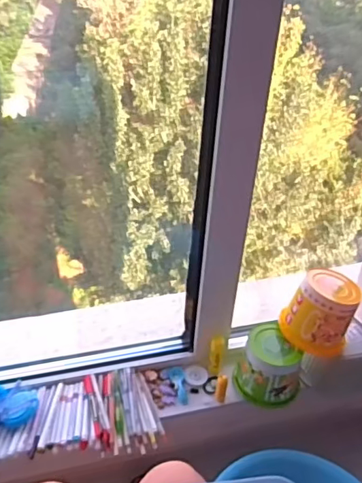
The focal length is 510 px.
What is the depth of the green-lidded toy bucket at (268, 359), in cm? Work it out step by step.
Edge pixels: (269, 322), (269, 407)
Physical size ≈ 17.8 cm
Size in pixels = 407 - 322 = 85 px
Distance from the camera = focal length × physical size / size in pixels = 510 × 17.8 / 85 = 106.8 cm
